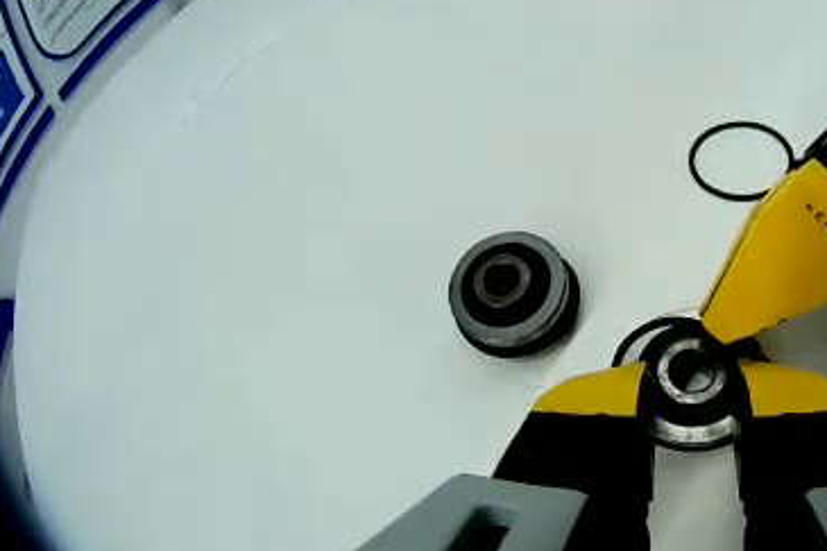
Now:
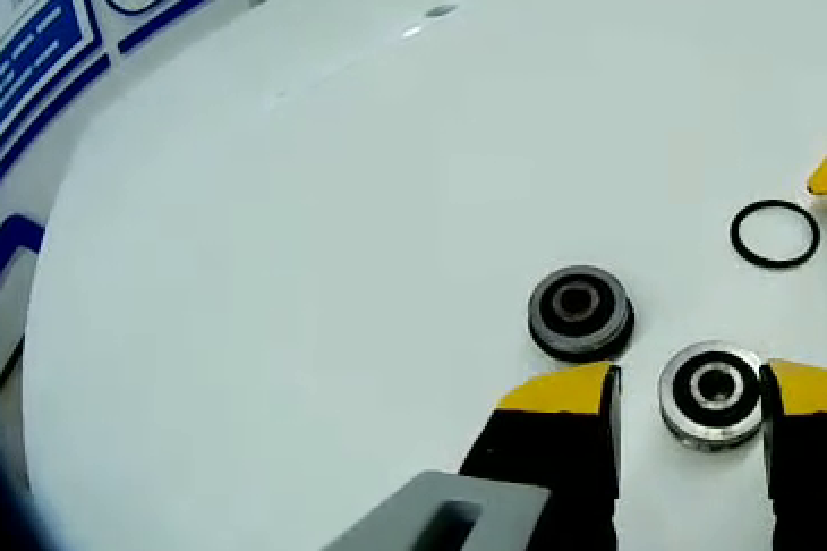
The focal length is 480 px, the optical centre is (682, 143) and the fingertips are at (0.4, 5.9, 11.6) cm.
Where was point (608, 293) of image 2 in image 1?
[542, 264]
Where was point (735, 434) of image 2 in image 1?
[712, 434]
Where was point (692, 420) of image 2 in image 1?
[663, 418]
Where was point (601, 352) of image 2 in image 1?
[542, 341]
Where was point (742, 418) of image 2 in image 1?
[720, 415]
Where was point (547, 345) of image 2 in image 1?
[476, 340]
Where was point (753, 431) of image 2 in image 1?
[728, 432]
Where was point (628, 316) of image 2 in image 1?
[570, 291]
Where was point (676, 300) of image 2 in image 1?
[629, 261]
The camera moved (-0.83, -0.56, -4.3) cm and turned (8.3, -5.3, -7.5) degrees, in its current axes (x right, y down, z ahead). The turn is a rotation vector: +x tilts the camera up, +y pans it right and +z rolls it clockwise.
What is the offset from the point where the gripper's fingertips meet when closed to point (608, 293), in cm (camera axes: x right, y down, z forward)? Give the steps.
Match in image 1: (542, 264)
Lens distortion: too large to triangulate
Estimated depth ≈ 19.0 cm
Right of the camera ≈ -3.0 cm
Down from the camera ≈ 6.2 cm
From the fingertips = (right, down, depth) - fingertips = (-3.0, 6.2, 19.0) - (0.4, 5.9, 11.6) = (-3.4, 0.3, 7.4) cm
Would the fingertips close on that exact spot? no
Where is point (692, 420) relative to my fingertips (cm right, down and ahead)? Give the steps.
Match in image 1: (663, 418)
Lens distortion: significant, but it mostly cancels in the depth
Without the rotation = (663, 418) rotated by (-8.3, 5.3, 7.5) degrees = (664, 516)
Disparity in y = 516 - 420 = 96 px
Pixels from centre = 516 - 143 = 373 px
Depth = (focal length × move down - pixels from centre × move ahead) / disparity = (480 × (-0.56) - 373 × (-4.3)) / 96 = (-268.8 - (-1603.9)) / 96 = 1335.1 / 96 = 13.9 cm
Right of the camera ≈ 0.3 cm
Down from the camera ≈ 9.1 cm
From the fingertips = (right, down, depth) - fingertips = (0.3, 9.1, 13.9) - (0.4, 5.9, 11.6) = (-0.1, 3.2, 2.3) cm
Would the fingertips close on that exact spot? no
